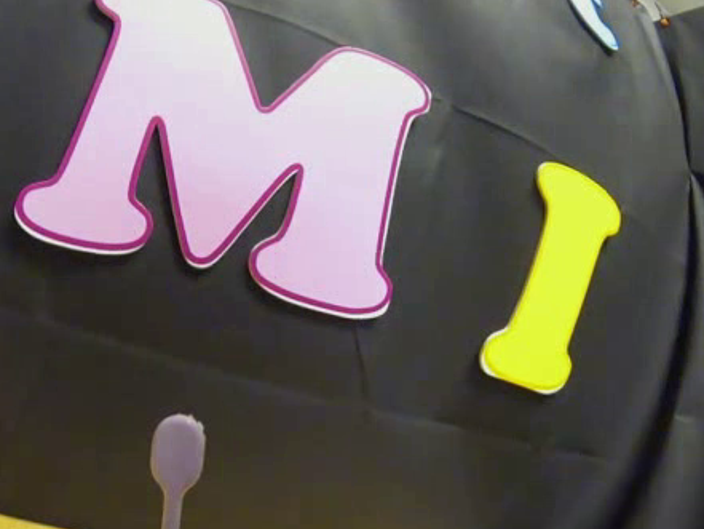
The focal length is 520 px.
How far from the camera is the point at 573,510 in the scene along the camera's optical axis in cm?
66.3

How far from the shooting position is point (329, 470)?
0.49 meters

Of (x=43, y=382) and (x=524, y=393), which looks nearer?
(x=43, y=382)

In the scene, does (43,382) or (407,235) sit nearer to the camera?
(43,382)

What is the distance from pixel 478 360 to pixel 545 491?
27.3cm

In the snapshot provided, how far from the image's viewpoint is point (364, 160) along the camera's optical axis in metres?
0.51

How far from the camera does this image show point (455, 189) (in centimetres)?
55.9

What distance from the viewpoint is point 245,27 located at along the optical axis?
0.46m

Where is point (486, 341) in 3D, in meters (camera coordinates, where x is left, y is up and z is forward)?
(-0.159, -0.092, 0.574)

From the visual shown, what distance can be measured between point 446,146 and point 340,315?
24.5 centimetres

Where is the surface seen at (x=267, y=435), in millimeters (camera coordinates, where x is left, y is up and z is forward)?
(76, -187, 466)

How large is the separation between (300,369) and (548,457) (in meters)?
0.40

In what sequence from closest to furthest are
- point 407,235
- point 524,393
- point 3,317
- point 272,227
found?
point 3,317 < point 272,227 < point 407,235 < point 524,393

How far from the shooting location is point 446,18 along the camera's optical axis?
0.57 meters

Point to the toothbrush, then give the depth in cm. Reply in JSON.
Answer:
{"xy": [174, 467], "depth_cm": 12.4}

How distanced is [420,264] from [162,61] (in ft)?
1.10

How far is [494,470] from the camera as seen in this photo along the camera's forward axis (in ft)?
1.93

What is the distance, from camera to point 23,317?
1.199ft
